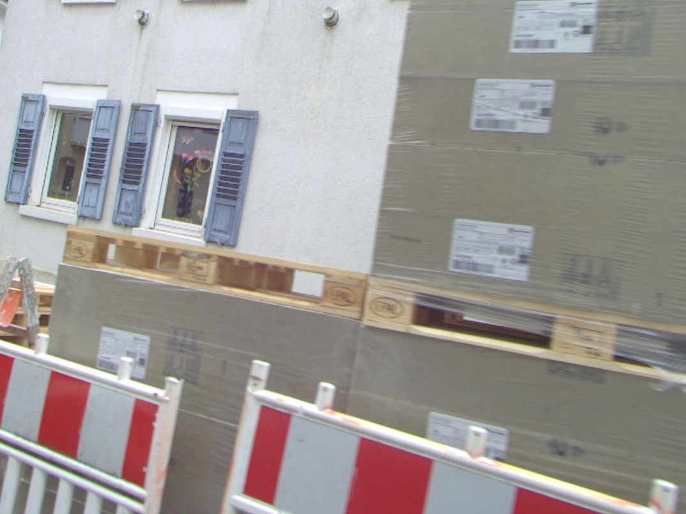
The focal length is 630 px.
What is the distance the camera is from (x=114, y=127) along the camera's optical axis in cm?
781

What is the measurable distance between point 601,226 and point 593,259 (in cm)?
9

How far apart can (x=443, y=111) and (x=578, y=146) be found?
0.39m

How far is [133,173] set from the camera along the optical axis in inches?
302

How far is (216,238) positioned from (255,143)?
3.76 feet

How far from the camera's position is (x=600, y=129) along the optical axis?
1819 mm

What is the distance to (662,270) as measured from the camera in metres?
1.75

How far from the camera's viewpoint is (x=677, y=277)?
1.73m

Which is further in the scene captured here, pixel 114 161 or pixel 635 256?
pixel 114 161

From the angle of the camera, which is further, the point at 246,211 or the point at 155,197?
the point at 155,197

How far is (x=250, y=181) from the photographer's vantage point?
712 cm

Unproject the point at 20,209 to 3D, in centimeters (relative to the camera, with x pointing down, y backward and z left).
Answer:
(-64, -836, 457)

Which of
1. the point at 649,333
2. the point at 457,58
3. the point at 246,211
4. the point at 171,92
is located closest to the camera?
the point at 649,333

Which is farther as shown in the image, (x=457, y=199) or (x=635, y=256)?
(x=457, y=199)

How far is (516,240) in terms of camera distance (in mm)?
1977

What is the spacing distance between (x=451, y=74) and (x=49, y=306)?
426 cm

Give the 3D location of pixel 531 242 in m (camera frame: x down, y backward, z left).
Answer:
(-0.04, -1.82, -0.51)

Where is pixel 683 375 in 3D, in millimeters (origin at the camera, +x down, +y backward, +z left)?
(380, -2314, -1133)

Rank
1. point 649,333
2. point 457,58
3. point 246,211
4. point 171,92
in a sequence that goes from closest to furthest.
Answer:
point 649,333, point 457,58, point 246,211, point 171,92

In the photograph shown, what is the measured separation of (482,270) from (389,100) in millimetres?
4960

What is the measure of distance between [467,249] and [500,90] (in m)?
0.45

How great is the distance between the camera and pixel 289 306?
2399mm

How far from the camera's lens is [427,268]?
1920 mm
